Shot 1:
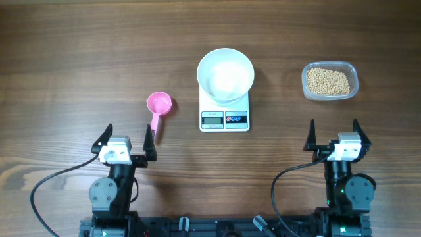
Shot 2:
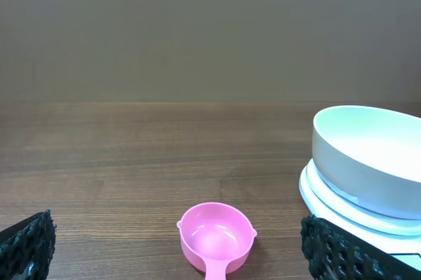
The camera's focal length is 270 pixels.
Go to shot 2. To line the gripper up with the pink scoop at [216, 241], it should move 0.03 metres right and 0.16 metres down.
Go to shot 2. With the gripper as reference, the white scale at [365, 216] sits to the right.
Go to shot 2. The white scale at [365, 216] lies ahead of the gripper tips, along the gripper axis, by 0.14 metres.
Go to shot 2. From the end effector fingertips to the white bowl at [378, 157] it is 0.37 metres.
